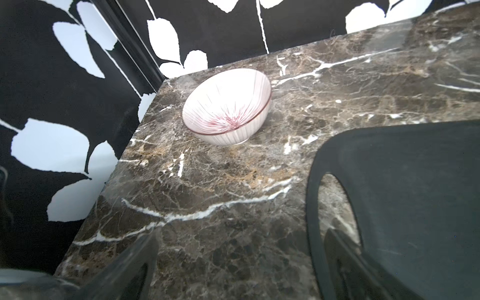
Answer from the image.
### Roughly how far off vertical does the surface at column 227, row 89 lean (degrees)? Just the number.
37

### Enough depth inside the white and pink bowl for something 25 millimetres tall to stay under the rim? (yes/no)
yes

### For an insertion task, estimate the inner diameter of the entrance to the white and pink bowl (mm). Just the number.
107

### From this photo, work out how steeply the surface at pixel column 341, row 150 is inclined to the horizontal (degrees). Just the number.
0

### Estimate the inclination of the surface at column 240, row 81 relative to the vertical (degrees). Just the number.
32

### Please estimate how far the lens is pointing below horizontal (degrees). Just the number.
50

